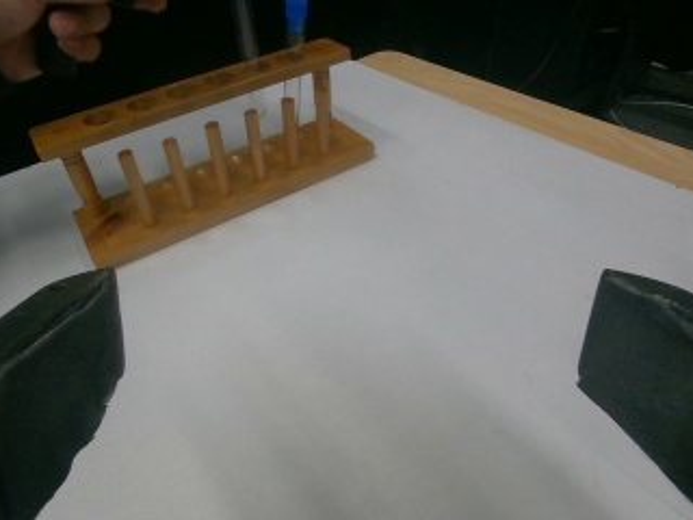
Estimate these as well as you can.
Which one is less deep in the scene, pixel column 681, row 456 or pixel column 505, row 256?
Pixel column 681, row 456
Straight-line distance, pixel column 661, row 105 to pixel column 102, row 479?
202.8 cm
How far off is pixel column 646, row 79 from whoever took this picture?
186.4 cm
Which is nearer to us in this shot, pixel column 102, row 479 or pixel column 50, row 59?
Pixel column 102, row 479
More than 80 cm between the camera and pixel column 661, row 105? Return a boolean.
True
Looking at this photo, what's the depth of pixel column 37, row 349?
6.1 cm
